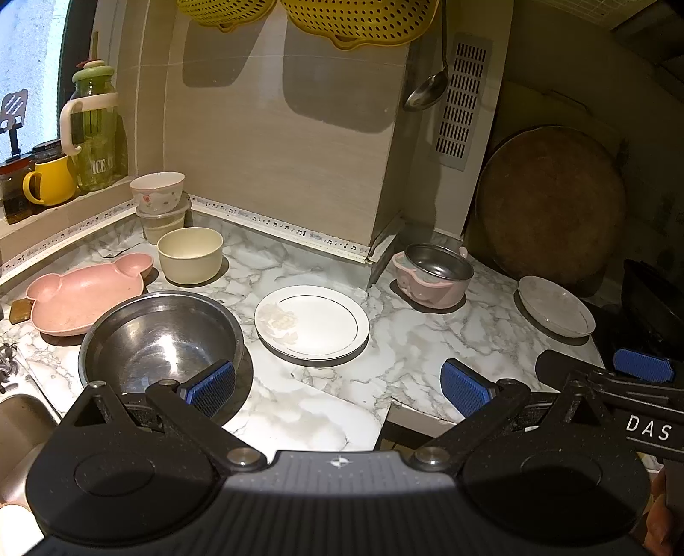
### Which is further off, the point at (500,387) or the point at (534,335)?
Looks like the point at (534,335).

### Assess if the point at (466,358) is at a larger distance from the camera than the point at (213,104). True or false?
false

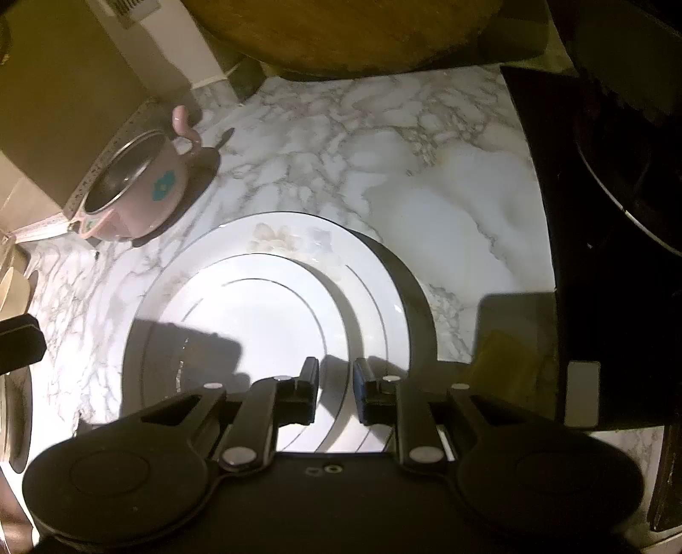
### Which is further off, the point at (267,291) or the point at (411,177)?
Looks like the point at (411,177).

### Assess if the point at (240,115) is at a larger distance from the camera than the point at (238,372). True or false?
true

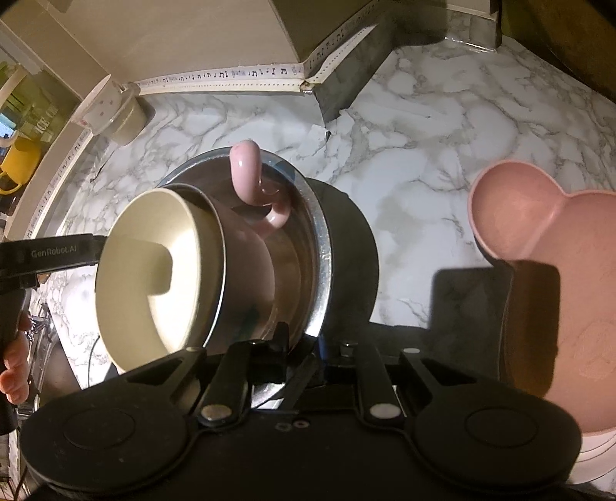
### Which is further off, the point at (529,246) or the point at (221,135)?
Looks like the point at (221,135).

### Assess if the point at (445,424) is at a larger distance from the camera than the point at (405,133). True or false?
false

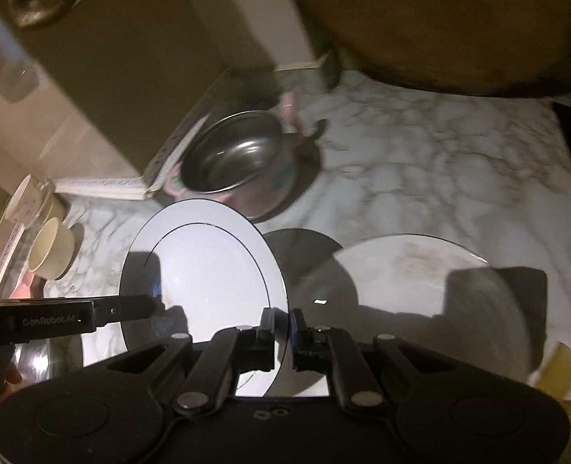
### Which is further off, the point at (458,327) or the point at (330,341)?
Looks like the point at (458,327).

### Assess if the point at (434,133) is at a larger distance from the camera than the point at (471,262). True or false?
true

